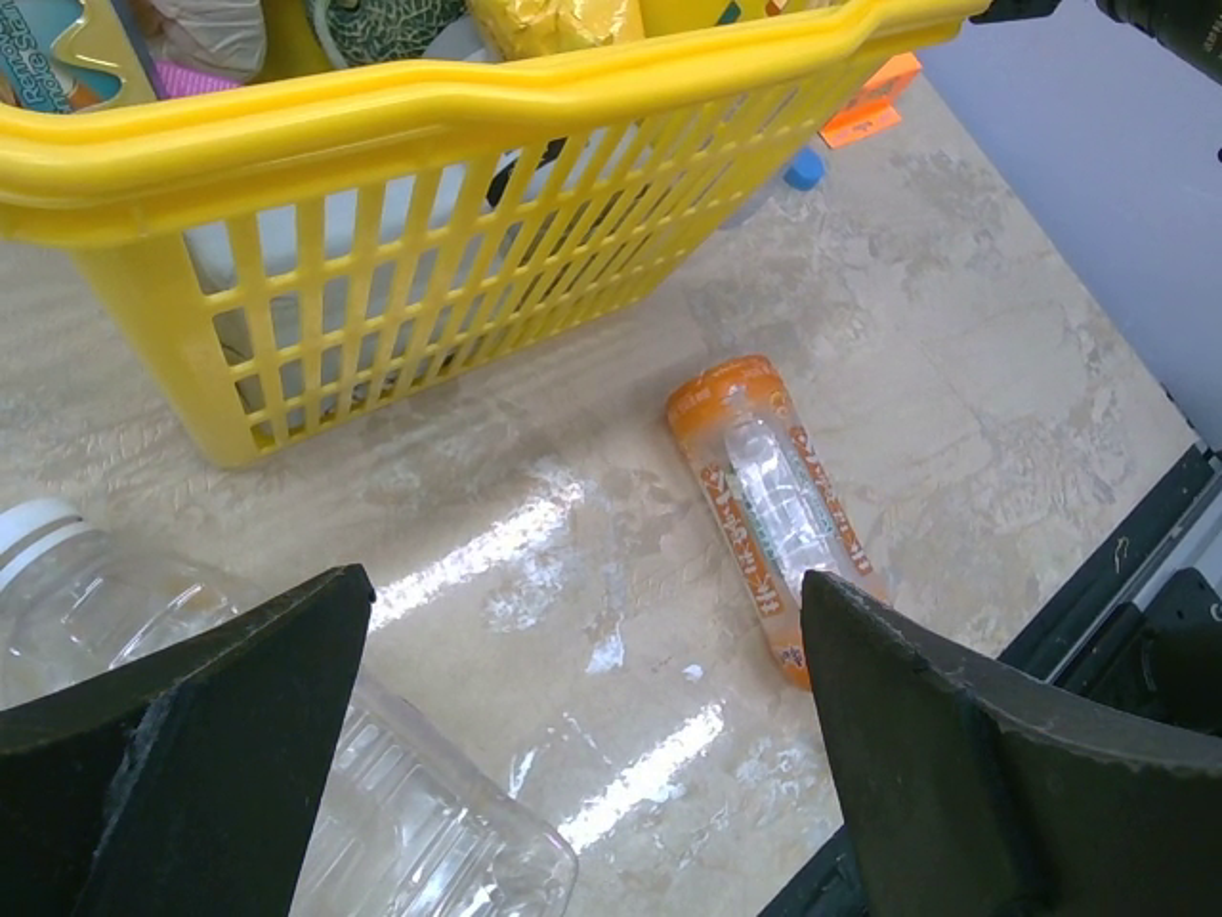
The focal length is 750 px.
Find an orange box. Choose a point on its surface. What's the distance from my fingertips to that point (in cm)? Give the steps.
Where the fingertips would meet: at (582, 587), depth ~ 14.8 cm
Orange box: at (871, 113), depth ~ 61.1 cm
Forward = object depth - fingertip depth = 61.1 - 14.8 = 46.3 cm
Right of the fingertips ~ 21.4 cm
Down from the fingertips ~ -31.5 cm
Distance = sqrt(forward**2 + right**2 + down**2) = sqrt(46.3**2 + 21.4**2 + (-31.5)**2) = 59.9 cm
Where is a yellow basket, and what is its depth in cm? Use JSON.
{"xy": [302, 247], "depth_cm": 18.6}
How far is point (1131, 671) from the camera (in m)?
0.483
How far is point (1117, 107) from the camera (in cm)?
61.3
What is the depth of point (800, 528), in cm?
36.6
